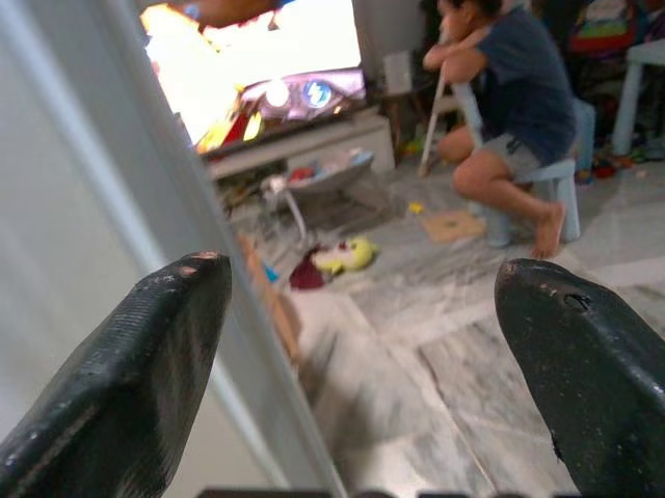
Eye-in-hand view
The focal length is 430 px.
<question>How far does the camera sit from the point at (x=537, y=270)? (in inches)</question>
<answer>I'd say 3.3 in.</answer>
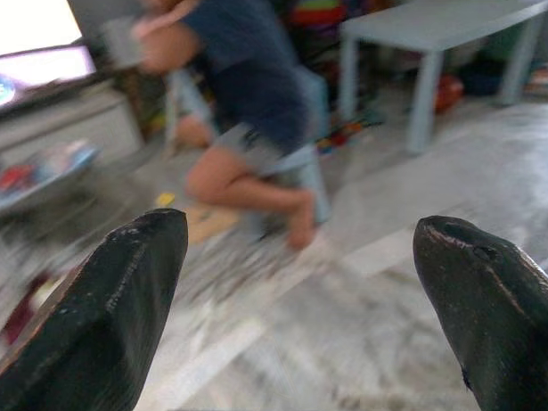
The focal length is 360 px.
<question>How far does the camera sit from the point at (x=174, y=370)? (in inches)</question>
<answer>I'd say 35.9 in.</answer>
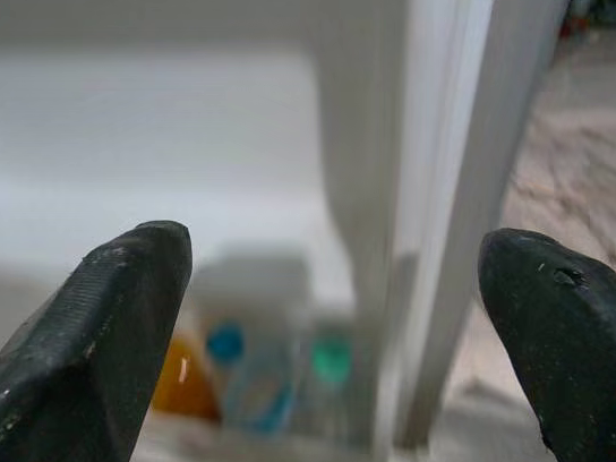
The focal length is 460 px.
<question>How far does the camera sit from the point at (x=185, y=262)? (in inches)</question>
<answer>I'd say 4.0 in.</answer>
